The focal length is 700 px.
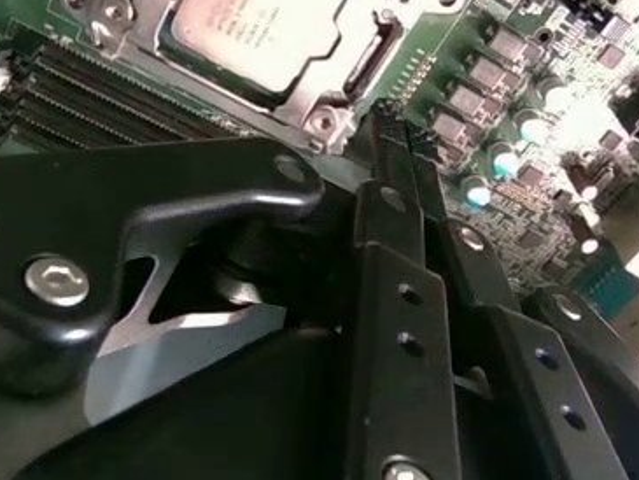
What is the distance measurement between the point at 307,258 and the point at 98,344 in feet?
0.148

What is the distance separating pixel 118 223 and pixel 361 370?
0.034 meters

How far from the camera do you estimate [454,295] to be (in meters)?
0.108

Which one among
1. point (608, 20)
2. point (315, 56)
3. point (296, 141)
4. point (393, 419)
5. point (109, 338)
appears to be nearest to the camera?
point (393, 419)

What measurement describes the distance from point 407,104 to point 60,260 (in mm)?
160

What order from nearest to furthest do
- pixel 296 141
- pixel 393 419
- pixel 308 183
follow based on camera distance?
pixel 393 419 → pixel 308 183 → pixel 296 141

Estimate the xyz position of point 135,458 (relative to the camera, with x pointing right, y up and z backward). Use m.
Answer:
(-0.016, -0.019, -0.064)

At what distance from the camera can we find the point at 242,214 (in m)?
0.102

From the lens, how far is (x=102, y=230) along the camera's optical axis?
3.22 inches

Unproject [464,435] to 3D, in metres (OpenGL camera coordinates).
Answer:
(0.017, -0.023, -0.083)

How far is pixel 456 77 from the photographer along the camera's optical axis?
212mm

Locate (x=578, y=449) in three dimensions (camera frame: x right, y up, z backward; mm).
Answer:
(29, -23, -77)

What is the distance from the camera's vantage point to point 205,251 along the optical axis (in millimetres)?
108

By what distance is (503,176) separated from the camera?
0.232 meters

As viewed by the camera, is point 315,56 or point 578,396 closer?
point 578,396

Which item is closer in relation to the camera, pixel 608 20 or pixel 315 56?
pixel 608 20

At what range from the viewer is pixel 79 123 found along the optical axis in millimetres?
223

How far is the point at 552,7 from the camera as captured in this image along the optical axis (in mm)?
198

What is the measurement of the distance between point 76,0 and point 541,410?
7.14 inches

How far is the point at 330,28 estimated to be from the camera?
198 mm

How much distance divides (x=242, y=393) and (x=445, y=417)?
2.2 centimetres

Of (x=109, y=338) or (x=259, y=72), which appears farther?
(x=259, y=72)

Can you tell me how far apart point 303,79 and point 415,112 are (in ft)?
0.126
